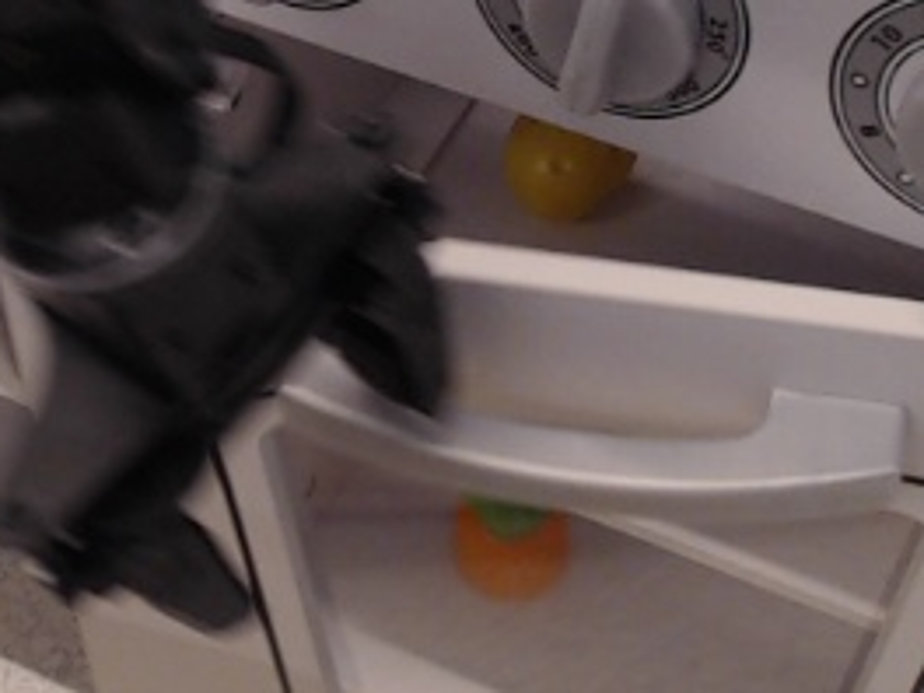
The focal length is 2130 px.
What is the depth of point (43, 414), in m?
0.376
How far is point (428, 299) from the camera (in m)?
0.407
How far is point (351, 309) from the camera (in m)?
0.418
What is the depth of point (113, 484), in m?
0.377
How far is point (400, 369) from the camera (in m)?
0.425
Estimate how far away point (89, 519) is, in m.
0.375
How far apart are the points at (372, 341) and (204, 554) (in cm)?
5.9
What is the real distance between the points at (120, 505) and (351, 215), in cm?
6.8
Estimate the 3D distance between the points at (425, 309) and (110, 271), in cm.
9.2
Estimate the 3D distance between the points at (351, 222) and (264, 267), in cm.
3.1
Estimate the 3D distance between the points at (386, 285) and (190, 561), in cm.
6.2
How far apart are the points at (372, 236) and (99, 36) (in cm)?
9.7
